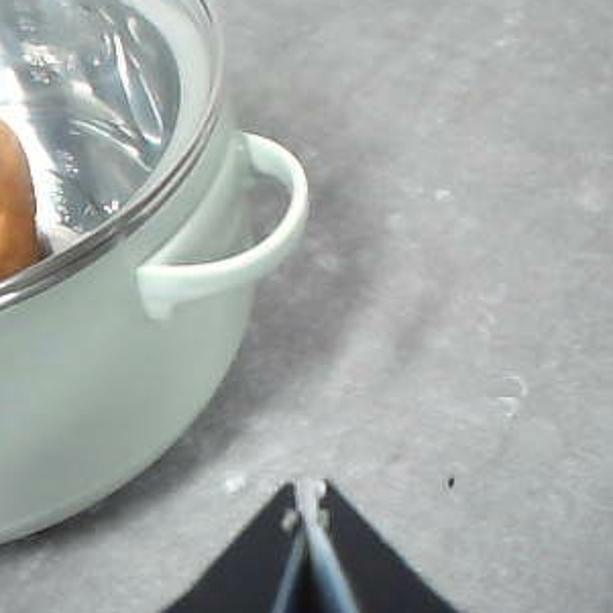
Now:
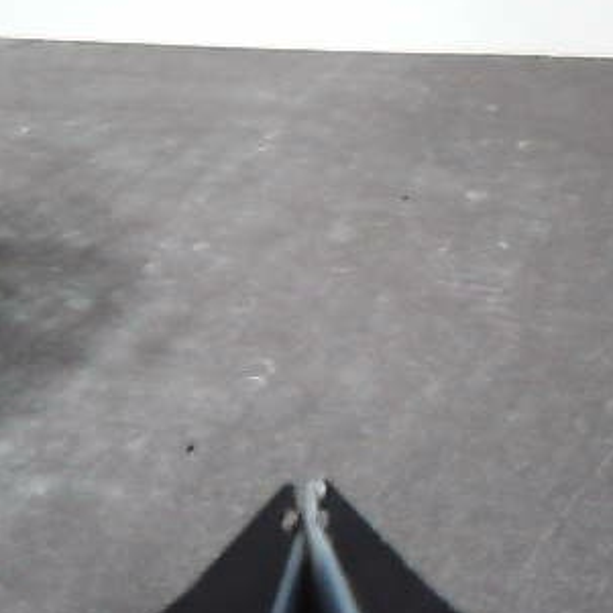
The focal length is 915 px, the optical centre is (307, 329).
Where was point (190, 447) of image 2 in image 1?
[451, 480]
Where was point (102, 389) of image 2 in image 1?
[362, 388]
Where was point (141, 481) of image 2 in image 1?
[409, 516]
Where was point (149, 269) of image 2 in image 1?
[393, 223]
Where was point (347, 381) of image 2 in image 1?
[601, 421]
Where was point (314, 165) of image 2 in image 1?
[561, 82]
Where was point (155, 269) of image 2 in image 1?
[400, 224]
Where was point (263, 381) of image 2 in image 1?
[517, 405]
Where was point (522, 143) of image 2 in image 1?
out of view
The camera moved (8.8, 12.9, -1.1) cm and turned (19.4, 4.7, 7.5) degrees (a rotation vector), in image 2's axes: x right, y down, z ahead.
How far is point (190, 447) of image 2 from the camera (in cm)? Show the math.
In image 1: (451, 480)
Lens distortion: small
Without the rotation = (451, 480) rotated by (-19.4, -4.7, -7.5) degrees = (429, 808)
Disparity in y = 808 - 447 = 361 px
Pixels from centre = 808 - 329 = 479 px
Depth = (focal length * move down - pixels from centre * move ahead) / disparity = (915 * 12.9 - 479 * (-1.1)) / 361 = (11803.5 - (-526.9)) / 361 = 12330.4 / 361 = 34.2 cm
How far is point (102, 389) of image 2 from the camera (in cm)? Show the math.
In image 1: (362, 388)
Lens distortion: small
Without the rotation = (362, 388) rotated by (-19.4, -4.7, -7.5) degrees = (317, 714)
Disparity in y = 714 - 389 = 325 px
Pixels from centre = 714 - 329 = 385 px
Depth = (focal length * move down - pixels from centre * move ahead) / disparity = (915 * 12.9 - 385 * (-1.1)) / 325 = (11803.5 - (-423.5)) / 325 = 12227 / 325 = 37.6 cm
